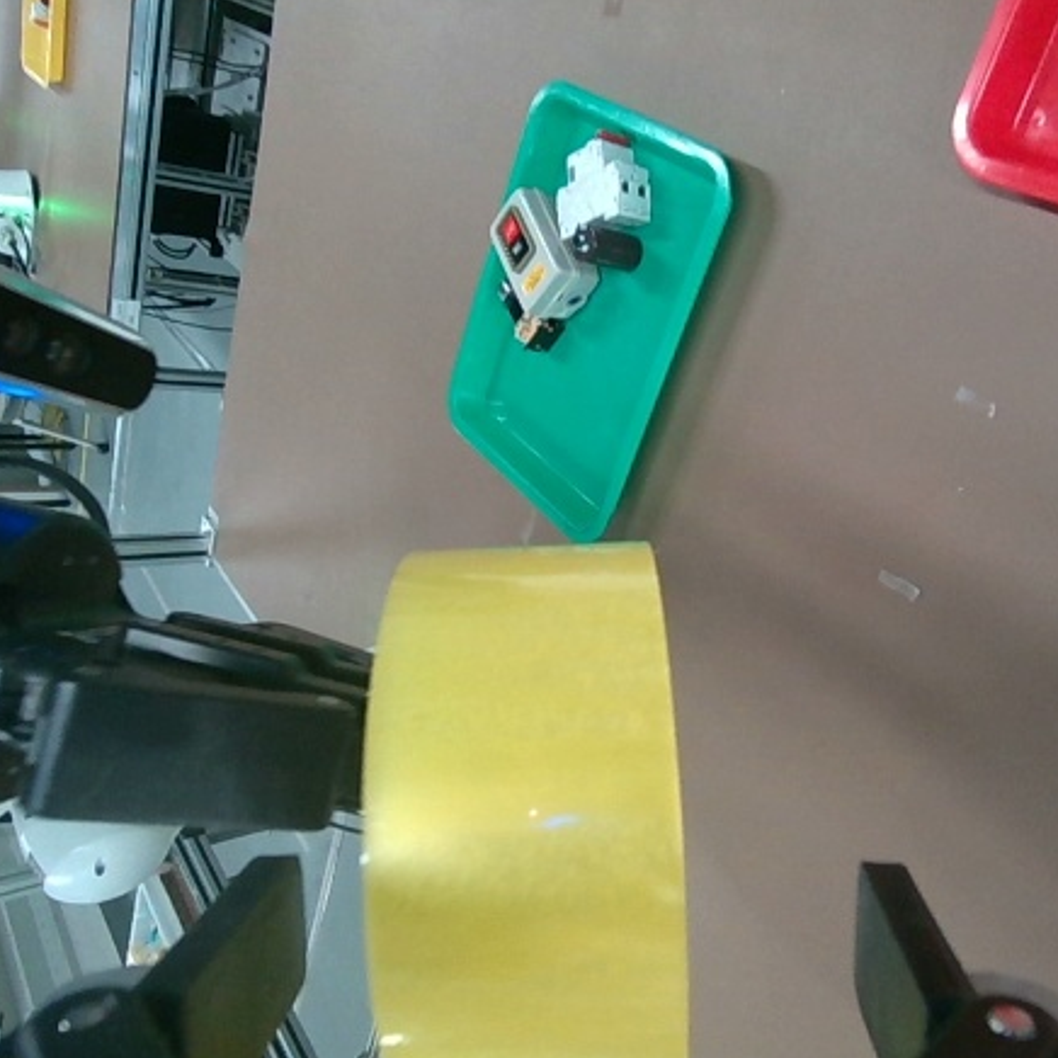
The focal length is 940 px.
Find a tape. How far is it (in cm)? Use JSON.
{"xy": [522, 828], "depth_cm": 14.7}
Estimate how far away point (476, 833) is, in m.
0.15
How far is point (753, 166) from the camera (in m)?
0.68
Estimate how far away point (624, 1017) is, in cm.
15.0
